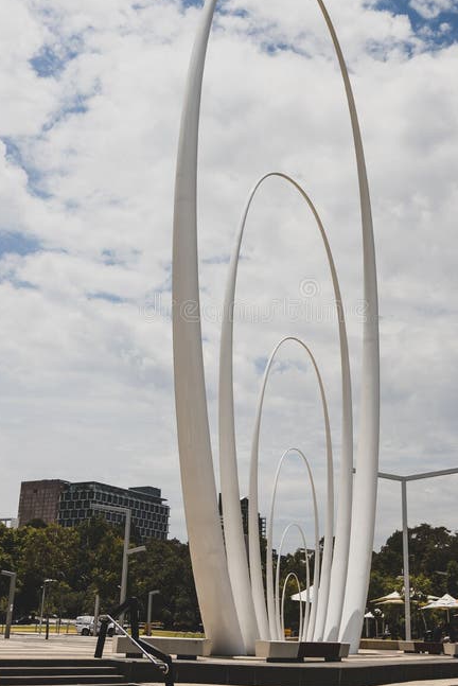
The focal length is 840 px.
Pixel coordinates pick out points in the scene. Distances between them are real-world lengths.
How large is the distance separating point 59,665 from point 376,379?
14884mm

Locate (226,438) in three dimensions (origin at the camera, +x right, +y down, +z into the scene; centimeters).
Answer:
(-7, 281, 2504)

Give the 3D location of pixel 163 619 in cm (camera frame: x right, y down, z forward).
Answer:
(-596, 2545, 7918)

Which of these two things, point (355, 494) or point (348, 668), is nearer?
point (348, 668)

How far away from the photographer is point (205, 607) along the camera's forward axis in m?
19.5

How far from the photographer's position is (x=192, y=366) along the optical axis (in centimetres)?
1894

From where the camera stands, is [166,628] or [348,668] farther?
[166,628]

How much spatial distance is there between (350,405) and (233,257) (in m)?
7.13

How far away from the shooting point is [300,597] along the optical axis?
42253mm

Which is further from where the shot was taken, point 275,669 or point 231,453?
point 231,453

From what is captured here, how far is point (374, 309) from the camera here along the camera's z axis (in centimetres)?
2765

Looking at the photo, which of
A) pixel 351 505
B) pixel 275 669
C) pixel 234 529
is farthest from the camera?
pixel 351 505

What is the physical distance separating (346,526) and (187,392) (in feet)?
39.6

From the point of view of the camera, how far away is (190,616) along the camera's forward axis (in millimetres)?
78881

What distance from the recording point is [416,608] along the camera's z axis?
5173cm

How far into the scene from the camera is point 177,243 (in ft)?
64.7

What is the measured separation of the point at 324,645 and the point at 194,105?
13.1m

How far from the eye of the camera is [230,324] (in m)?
26.8

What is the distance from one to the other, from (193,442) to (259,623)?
12696 mm

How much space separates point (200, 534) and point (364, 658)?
6.01m

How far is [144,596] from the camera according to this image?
258 feet

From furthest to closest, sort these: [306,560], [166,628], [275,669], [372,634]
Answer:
1. [166,628]
2. [372,634]
3. [306,560]
4. [275,669]

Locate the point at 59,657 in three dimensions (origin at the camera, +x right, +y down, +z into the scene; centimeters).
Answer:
(-314, 585, 1609)
